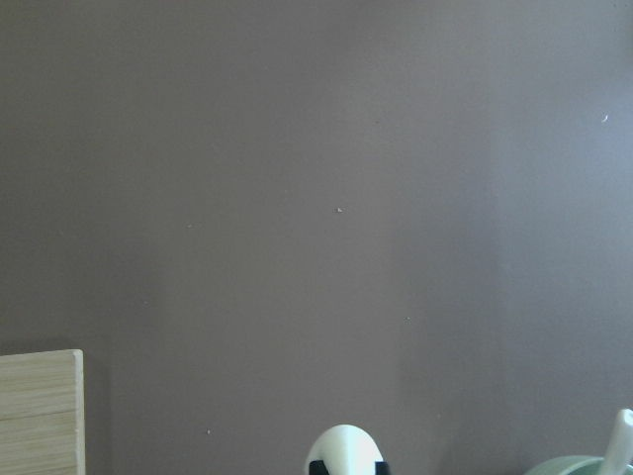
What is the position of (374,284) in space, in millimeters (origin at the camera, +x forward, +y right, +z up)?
(343, 43, -33)

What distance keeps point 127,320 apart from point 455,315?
0.780 ft

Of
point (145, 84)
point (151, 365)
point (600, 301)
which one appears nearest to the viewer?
point (151, 365)

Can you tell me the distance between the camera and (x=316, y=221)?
0.337 meters

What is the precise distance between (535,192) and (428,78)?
13.4 centimetres

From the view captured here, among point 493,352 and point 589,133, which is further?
point 589,133

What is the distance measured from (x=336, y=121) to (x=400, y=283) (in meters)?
0.133

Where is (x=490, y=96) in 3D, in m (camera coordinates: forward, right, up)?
(0.398, 0.150, 0.124)

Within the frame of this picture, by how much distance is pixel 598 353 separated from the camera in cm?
39.3

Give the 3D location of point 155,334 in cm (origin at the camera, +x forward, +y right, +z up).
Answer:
(29.5, -10.3, -6.1)

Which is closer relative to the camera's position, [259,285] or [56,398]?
[56,398]

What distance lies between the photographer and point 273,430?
30.7cm

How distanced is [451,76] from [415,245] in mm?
151

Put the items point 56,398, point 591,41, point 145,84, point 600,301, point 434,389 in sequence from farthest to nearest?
1. point 591,41
2. point 600,301
3. point 434,389
4. point 145,84
5. point 56,398

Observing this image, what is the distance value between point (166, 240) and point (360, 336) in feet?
0.496

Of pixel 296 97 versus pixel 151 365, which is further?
pixel 296 97

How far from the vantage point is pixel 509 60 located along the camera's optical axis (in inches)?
16.13

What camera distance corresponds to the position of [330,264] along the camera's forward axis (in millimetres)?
335

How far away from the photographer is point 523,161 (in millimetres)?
398

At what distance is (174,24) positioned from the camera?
32.7cm

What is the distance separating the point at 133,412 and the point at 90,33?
0.251 meters

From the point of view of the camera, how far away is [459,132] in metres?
0.383

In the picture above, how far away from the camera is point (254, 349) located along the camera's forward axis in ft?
1.022
